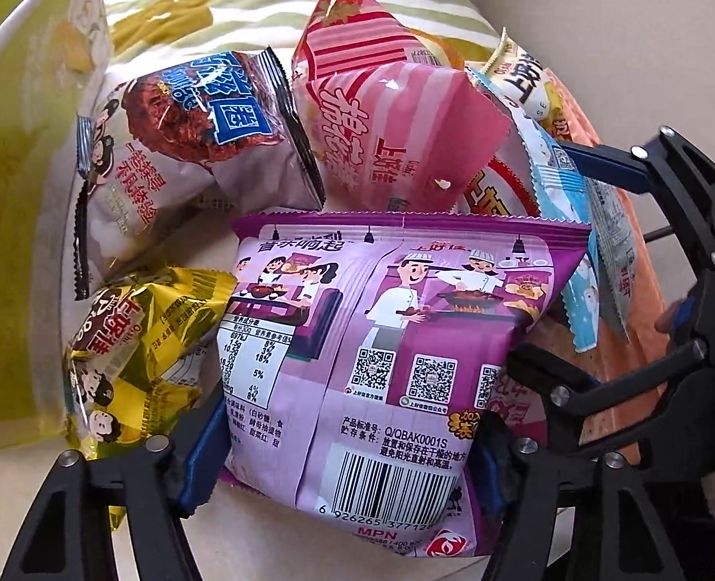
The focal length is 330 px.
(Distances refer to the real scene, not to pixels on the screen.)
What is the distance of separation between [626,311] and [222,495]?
0.243 metres

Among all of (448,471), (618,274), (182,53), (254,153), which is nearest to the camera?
(448,471)

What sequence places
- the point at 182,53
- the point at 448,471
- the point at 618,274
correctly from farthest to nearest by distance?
the point at 182,53 > the point at 618,274 > the point at 448,471

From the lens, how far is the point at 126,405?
3.89 inches

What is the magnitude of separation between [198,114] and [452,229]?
0.370 ft

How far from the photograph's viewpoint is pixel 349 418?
0.261 ft

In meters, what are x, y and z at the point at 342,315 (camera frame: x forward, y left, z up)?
(0.088, 0.004, -0.007)

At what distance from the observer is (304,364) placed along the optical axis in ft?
0.286

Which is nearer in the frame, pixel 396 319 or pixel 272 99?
pixel 396 319

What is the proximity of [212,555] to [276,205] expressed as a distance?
16.1 cm

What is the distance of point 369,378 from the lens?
0.080 meters

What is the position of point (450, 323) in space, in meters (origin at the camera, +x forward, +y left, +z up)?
(0.077, -0.022, -0.008)

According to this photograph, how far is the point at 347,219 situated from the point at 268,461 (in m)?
0.078

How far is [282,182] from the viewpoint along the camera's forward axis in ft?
0.455

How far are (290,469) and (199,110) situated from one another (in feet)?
0.461

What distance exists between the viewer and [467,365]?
0.072m

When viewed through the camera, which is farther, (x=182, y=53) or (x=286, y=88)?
(x=182, y=53)

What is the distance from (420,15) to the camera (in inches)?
23.25

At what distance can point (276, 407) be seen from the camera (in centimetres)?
8.7

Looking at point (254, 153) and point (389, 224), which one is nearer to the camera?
point (389, 224)

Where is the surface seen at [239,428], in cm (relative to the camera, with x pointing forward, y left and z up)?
(8.9, 3.5, -4.2)

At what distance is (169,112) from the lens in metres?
0.110

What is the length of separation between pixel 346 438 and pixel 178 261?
0.115 m
